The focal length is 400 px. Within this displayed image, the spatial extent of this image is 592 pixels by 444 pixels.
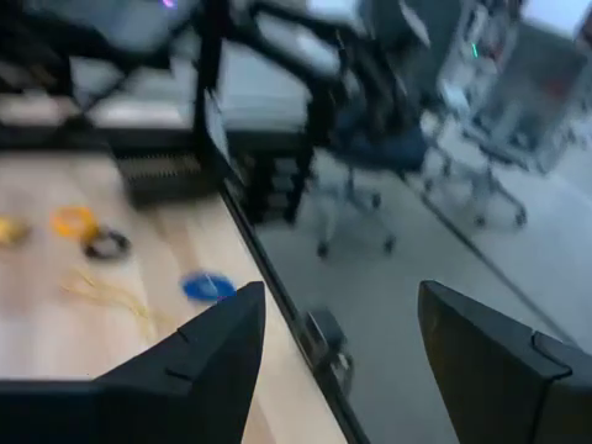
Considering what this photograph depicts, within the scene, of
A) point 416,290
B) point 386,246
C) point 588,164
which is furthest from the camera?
point 588,164

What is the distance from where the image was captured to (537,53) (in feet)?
6.992

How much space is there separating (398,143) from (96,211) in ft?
4.845

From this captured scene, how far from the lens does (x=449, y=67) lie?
1.988m

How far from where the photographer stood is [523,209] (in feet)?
8.877

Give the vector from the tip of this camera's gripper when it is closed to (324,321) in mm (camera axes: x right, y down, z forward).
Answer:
(16, 80, 291)

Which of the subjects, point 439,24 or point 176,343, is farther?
point 439,24

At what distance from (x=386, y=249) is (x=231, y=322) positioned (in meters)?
2.040

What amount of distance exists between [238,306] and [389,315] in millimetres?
1701

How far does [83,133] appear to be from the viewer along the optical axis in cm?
63.3

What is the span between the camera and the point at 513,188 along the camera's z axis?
3.027 metres

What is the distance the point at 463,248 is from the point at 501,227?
47.1 centimetres

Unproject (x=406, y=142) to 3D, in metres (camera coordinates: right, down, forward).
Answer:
(0.503, -0.361, 1.803)

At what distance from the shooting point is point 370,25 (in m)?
0.699

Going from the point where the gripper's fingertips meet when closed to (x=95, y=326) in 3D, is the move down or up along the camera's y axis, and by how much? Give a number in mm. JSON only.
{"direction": "down", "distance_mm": 83}

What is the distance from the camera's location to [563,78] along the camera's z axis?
2.078 meters

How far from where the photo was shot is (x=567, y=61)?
2.044m

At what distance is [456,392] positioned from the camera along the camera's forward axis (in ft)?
0.276

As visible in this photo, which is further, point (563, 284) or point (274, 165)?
point (563, 284)

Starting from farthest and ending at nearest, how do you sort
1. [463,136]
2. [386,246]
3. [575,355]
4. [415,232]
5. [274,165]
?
1. [463,136]
2. [415,232]
3. [386,246]
4. [274,165]
5. [575,355]

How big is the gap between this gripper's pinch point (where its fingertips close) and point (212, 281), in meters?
0.383

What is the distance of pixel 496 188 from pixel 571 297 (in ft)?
2.974

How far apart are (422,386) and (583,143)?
4.267 meters

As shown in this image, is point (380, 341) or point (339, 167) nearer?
point (380, 341)

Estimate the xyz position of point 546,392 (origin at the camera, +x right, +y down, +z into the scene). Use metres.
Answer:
(0.037, 0.025, 0.057)

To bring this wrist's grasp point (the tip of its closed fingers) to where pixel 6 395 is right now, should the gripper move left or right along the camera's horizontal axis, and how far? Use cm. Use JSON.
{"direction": "left", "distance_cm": 3.9}

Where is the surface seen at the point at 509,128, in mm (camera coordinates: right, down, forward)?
(1265, -550, 2311)
